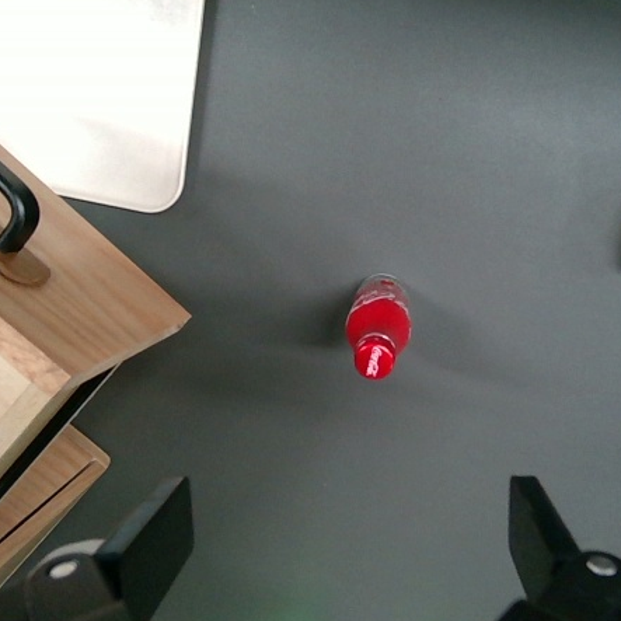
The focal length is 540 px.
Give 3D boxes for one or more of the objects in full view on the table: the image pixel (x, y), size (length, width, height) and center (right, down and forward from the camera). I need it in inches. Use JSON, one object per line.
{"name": "red soda bottle", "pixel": [379, 318], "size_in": [1.8, 1.7, 7.4], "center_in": [2.3, 0.0, 17.6]}

